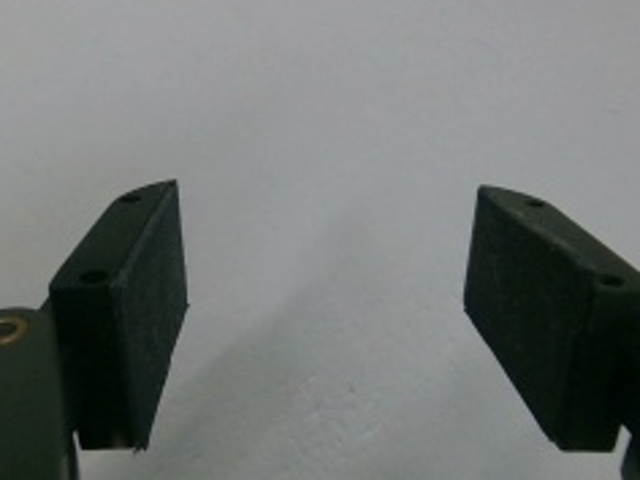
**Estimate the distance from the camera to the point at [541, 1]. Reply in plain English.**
The camera sees the point at [541, 1] at a depth of 21.5 centimeters.

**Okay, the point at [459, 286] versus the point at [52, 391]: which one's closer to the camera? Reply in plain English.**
Checking the point at [459, 286] against the point at [52, 391], the one with less depth is the point at [52, 391].

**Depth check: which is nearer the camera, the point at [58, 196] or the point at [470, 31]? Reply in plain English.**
The point at [58, 196] and the point at [470, 31] differ in depth, and the closer of them is the point at [58, 196].

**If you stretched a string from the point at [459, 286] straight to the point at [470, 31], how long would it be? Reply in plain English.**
The direct distance between the point at [459, 286] and the point at [470, 31] works out to 9.8 centimeters.

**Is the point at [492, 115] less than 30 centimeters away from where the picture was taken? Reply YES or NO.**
YES.

